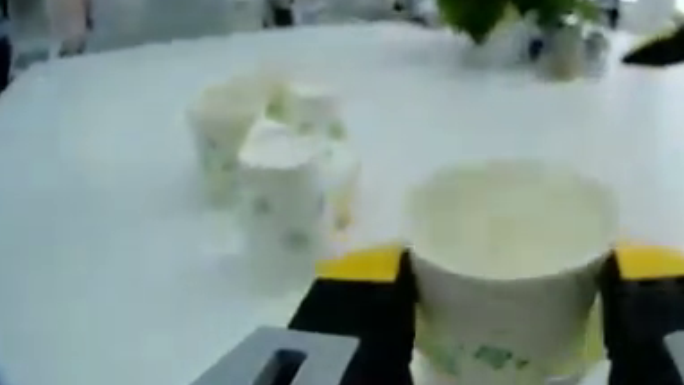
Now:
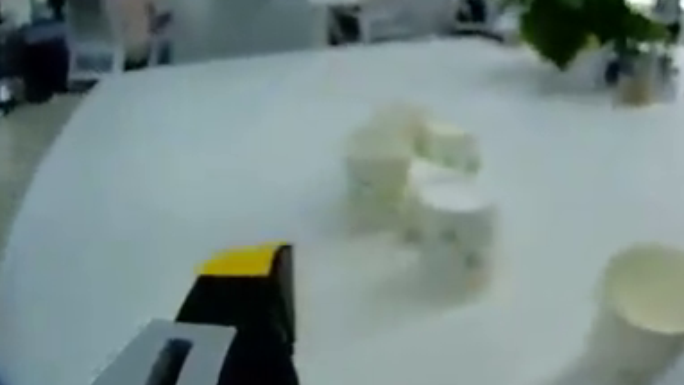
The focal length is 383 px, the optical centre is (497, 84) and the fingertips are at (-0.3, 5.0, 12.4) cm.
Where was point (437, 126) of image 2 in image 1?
[302, 87]
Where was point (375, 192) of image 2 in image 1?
[221, 157]
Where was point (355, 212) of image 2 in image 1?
[206, 181]
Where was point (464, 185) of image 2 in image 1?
[298, 143]
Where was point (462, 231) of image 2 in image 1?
[278, 200]
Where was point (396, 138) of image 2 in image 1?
[248, 97]
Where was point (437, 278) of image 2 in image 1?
[258, 260]
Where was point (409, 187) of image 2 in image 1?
[244, 147]
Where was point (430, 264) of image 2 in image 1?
[254, 240]
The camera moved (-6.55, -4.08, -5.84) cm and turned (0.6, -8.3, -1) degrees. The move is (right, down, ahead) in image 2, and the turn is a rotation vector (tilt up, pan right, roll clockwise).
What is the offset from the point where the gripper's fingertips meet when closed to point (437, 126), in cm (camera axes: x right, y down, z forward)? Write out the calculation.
Same point in image 1: (302, 87)
Lens distortion: too large to triangulate
Estimated depth: about 37.8 cm
Right of the camera = (x - centre x) * depth / focal length = (437 - 497) * 37.8 / 383 = -5.9 cm
Down from the camera = (y - centre y) * depth / focal length = (126 - 84) * 37.8 / 383 = 4.1 cm
Offset = (right, down, depth) - fingertips = (-5.9, 4.1, 37.8) - (-0.3, 5.0, 12.4) = (-5.6, -0.9, 25.4) cm
Between the fingers? no
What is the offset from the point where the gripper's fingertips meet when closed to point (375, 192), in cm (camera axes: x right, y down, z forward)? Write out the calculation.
Same point in image 1: (221, 157)
Lens distortion: too large to triangulate
Estimated depth: about 31.2 cm
Right of the camera: about -10.7 cm
Down from the camera: about 9.4 cm
Offset = (right, down, depth) - fingertips = (-10.7, 9.4, 31.2) - (-0.3, 5.0, 12.4) = (-10.4, 4.4, 18.8) cm
Between the fingers? no
